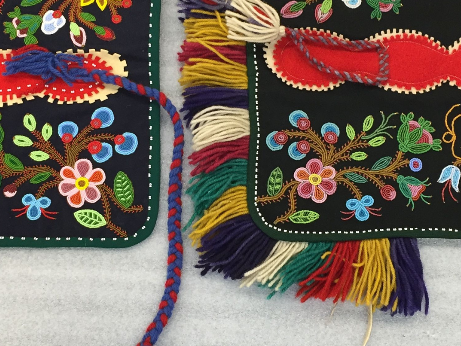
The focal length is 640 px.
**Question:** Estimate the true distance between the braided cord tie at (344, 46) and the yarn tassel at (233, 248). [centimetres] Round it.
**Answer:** 24 centimetres.

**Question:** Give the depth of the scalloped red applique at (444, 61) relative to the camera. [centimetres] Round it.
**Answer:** 69 centimetres.

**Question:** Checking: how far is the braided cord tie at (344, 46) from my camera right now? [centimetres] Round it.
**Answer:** 68 centimetres.

